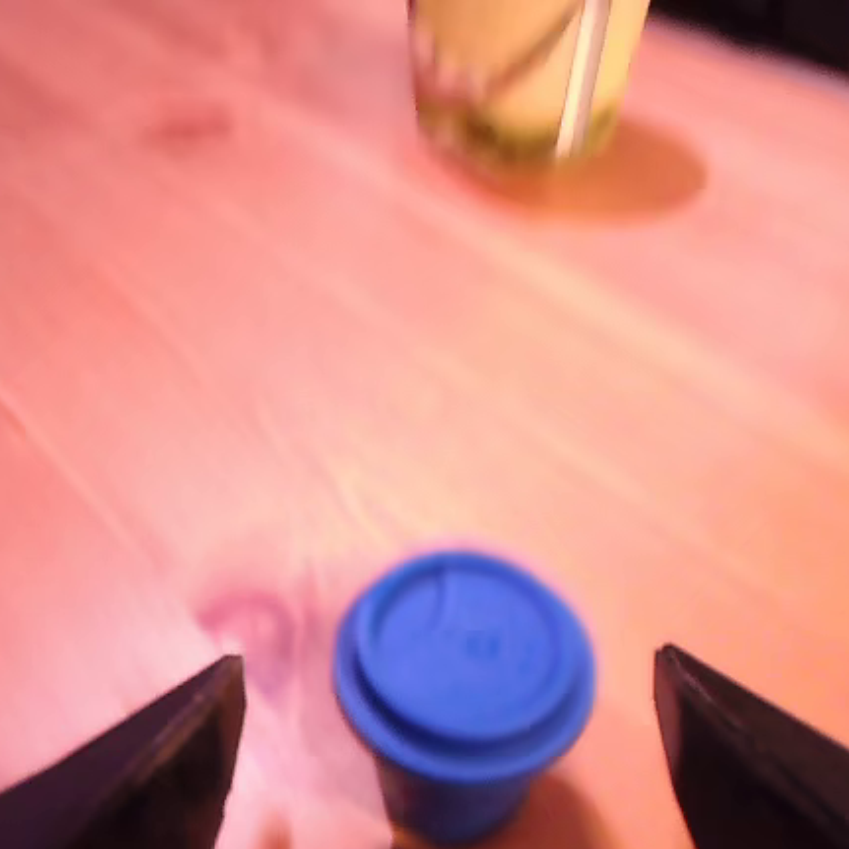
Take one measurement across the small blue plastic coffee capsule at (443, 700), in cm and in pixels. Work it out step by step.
Actual span: about 3.4 cm
Opposite edges: (360, 739), (587, 635)
Span in pixels = sqrt((587 - 360)^2 + (739 - 635)^2) = 250 px
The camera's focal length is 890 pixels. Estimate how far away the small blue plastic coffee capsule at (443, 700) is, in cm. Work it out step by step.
Distance from the camera = focal length * actual span / span in pixels = 890 * 3.4 / 250 = 12.1 cm
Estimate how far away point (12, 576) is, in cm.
17.7
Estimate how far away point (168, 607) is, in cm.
17.3
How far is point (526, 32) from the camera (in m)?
0.262
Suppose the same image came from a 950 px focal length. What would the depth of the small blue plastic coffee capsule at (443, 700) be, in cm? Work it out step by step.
Distance from the camera = focal length * actual span / span in pixels = 950 * 3.4 / 250 = 12.9 cm
